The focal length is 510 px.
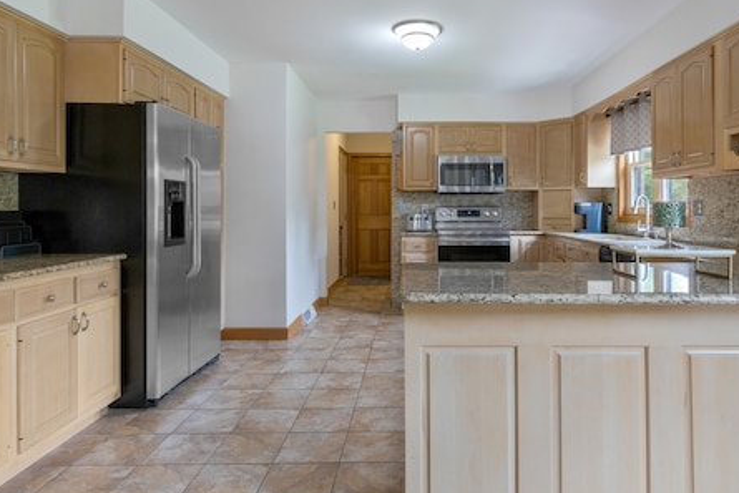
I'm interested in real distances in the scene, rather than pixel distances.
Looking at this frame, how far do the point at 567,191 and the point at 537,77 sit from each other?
126cm

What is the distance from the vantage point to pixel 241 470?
2.26m

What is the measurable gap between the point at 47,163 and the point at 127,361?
115cm

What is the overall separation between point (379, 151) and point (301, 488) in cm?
678

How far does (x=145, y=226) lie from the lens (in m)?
2.82

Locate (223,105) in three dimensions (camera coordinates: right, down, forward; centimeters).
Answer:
(-125, -122, 437)

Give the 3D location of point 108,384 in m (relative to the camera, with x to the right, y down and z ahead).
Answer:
(-1.40, 0.74, 2.82)

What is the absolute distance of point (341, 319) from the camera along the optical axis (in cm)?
526

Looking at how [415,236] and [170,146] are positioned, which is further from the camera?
[415,236]

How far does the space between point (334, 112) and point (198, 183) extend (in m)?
2.89

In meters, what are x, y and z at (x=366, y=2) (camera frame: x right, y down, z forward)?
(-0.02, -1.48, 3.00)

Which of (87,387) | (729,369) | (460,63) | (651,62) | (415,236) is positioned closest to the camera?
(729,369)

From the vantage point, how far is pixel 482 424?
1539 mm

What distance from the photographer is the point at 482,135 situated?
5399mm

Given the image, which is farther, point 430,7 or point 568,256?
point 568,256

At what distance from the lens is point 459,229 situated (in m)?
5.28

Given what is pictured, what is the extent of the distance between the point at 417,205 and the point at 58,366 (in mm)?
4084

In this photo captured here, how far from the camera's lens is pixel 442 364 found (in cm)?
153

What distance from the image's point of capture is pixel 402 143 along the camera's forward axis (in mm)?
5479

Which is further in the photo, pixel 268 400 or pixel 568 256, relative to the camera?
pixel 568 256

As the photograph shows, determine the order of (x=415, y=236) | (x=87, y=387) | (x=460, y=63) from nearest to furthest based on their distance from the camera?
(x=87, y=387), (x=460, y=63), (x=415, y=236)

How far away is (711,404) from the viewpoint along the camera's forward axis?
1483 mm

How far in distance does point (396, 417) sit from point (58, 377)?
1653 millimetres
